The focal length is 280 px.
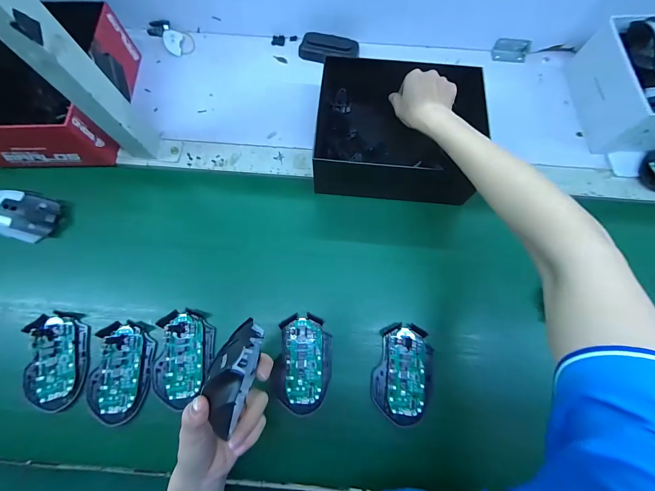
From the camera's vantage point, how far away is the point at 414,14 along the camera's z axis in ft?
1.74

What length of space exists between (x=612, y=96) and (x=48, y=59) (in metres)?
0.73

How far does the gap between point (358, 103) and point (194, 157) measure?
0.936 feet

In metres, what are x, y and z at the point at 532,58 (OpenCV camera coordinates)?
(0.381, -0.348, 0.517)

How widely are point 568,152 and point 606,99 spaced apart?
83 mm

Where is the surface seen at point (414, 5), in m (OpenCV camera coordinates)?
(0.164, -0.452, 0.525)

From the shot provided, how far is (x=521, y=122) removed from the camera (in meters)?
0.51

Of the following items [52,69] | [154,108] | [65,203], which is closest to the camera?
[52,69]

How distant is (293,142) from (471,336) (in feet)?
1.39

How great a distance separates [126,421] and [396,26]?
30.61 inches

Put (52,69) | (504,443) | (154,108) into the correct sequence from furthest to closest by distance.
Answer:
1. (154,108)
2. (504,443)
3. (52,69)

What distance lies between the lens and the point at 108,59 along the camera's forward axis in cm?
43.3

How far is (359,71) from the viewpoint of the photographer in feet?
1.47

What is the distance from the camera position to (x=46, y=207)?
411 mm

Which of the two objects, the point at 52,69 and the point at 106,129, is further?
the point at 106,129

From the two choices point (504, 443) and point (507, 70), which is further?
point (507, 70)

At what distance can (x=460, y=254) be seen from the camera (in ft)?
1.51

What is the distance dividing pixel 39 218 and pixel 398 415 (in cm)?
56.6

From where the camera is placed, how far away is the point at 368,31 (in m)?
0.56

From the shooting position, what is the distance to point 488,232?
1.376 feet

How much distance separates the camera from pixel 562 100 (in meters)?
0.49

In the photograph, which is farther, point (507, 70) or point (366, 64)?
point (507, 70)

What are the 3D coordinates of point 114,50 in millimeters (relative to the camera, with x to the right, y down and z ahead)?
(-342, -315, 449)
